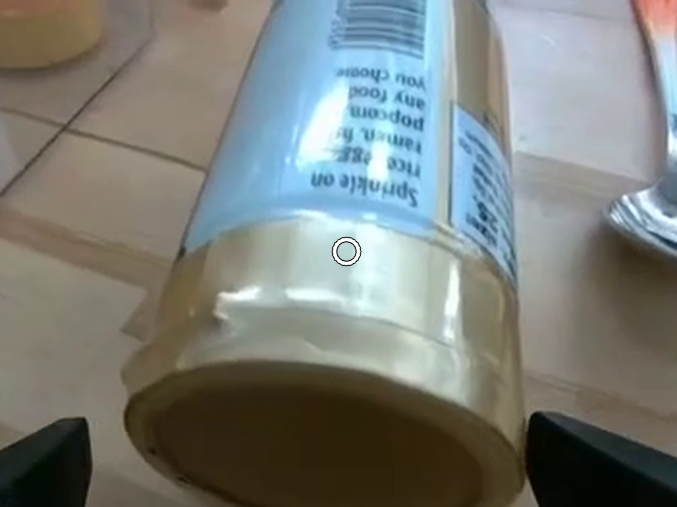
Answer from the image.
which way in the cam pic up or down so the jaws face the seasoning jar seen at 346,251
Up.
